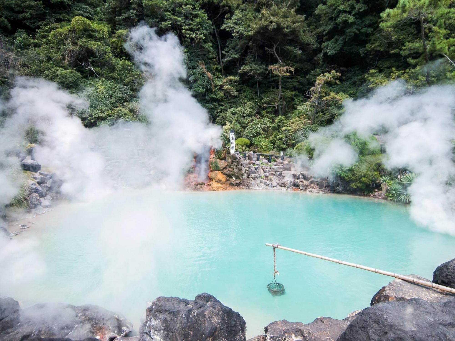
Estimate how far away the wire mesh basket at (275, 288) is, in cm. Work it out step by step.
Edges: (267, 288), (284, 288)
True size ~ 26.4 cm
Size in the image = 284 - 267 = 17 px
Focal length ~ 260 px
Distance from the camera = focal length * true size / size in the image = 260 * 26.4 / 17 = 403.8 cm
